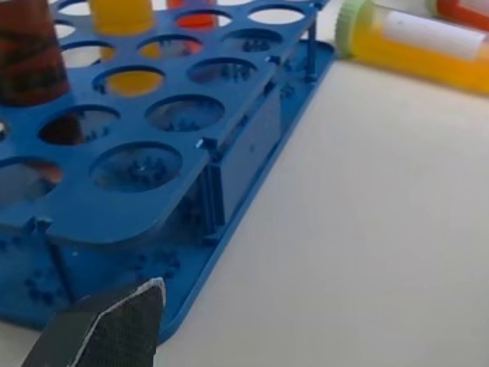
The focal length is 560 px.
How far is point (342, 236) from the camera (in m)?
0.21
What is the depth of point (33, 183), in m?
0.17
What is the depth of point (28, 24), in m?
0.18
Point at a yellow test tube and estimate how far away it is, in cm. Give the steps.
Position in the image: (437, 51)
Endpoints: (428, 79), (444, 22)
Span in the image = sqrt((444 - 428)^2 + (79 - 22)^2) = 59 px
Real span ≈ 3.1 cm
Distance = focal length * real span / span in the image = 560 * 3.1 / 59 = 29.4 cm
